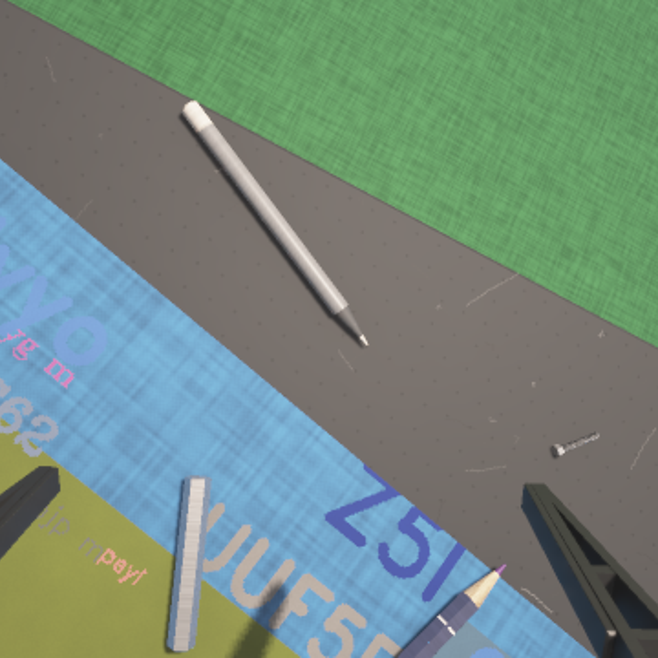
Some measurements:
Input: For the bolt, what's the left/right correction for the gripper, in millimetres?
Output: 112 to the right
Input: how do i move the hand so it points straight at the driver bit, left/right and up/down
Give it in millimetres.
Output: 44 to the left, then 75 down
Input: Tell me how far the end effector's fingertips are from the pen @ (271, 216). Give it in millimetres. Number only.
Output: 142
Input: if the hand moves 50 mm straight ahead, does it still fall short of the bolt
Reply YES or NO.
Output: YES
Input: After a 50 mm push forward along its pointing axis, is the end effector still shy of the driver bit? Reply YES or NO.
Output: YES
